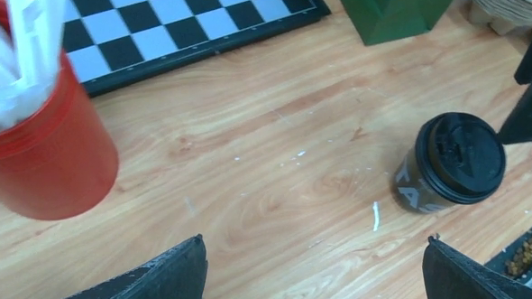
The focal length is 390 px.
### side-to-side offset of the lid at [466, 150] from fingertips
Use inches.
right 5.3 inches

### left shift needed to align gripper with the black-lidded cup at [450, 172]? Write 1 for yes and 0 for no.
0

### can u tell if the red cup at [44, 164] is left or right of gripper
left

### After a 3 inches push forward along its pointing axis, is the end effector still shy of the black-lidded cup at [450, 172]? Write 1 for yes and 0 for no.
1

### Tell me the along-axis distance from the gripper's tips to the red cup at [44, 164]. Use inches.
approximately 4.1 inches

